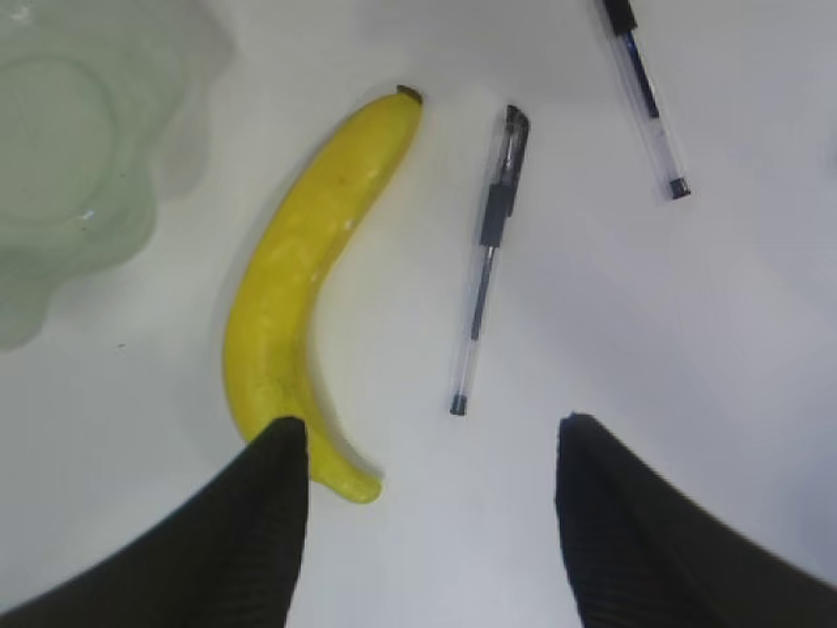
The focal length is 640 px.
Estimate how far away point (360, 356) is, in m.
0.324
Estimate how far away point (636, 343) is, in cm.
30.9
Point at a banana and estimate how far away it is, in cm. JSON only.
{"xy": [315, 221], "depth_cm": 29.3}
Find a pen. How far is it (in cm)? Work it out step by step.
Pixel: (515, 134)
Edge pixels: (453, 413), (520, 112)
Span in the image = √((520 − 453)² + (413 − 112)²) = 308 px
True span ≈ 14.9 cm
Distance = focal length × true span ÷ span in the image = 640 × 14.9 ÷ 308 = 31.0 cm
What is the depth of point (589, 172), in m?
0.312
